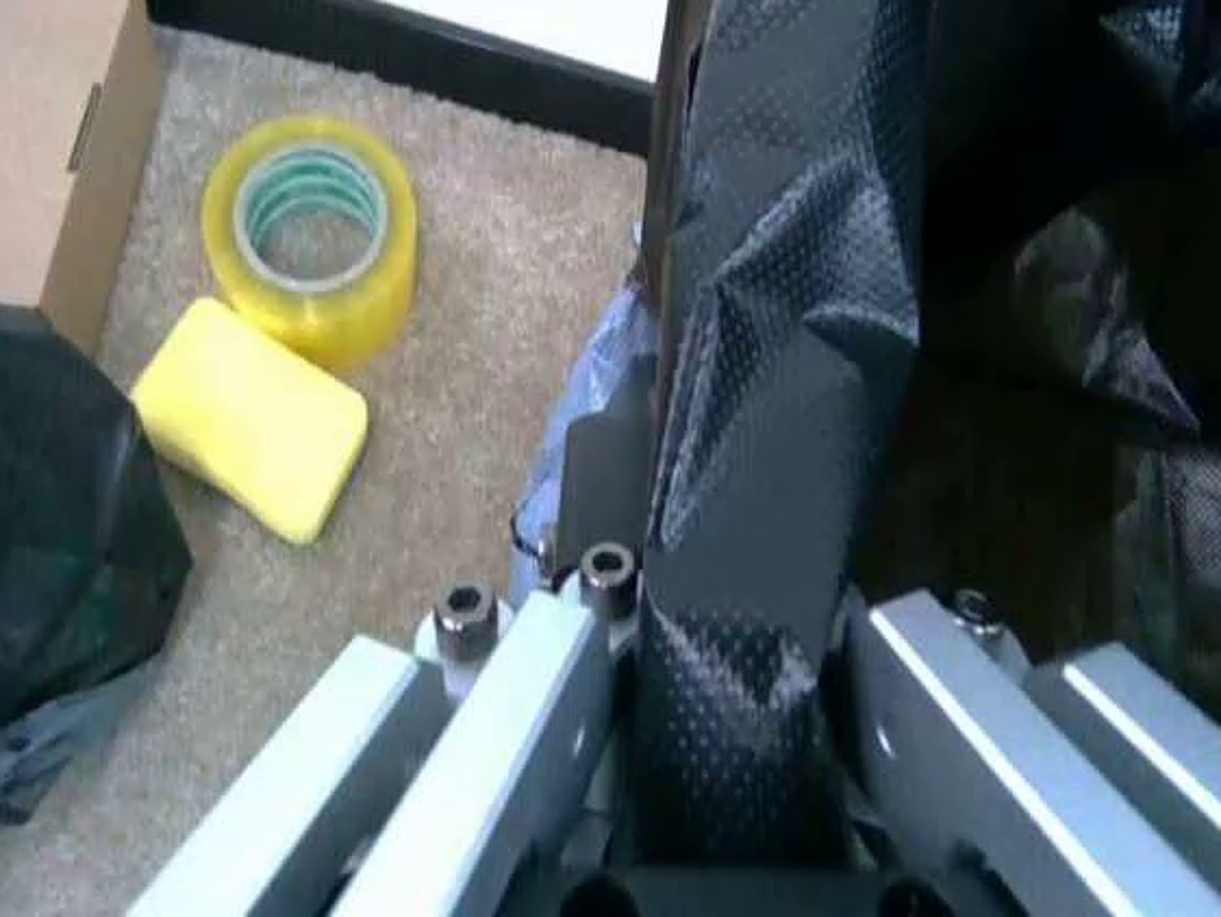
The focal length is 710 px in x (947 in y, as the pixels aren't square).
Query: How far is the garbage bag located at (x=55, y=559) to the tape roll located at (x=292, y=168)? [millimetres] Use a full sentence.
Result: The distance from the garbage bag located at (x=55, y=559) to the tape roll located at (x=292, y=168) is 226 millimetres.
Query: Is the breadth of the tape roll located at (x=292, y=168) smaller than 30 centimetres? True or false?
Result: true
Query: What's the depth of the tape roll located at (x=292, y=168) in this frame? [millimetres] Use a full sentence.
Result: The estimated depth of the tape roll located at (x=292, y=168) from the camera is 436 millimetres.
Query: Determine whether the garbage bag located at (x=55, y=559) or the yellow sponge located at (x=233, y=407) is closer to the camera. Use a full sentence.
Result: Between the garbage bag located at (x=55, y=559) and the yellow sponge located at (x=233, y=407), the one closer to the camera is the garbage bag.
